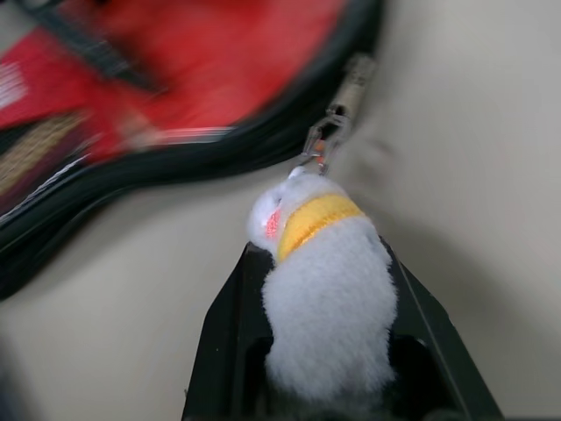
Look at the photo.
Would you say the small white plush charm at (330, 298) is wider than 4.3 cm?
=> no
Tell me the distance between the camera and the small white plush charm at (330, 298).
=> 5.9 cm
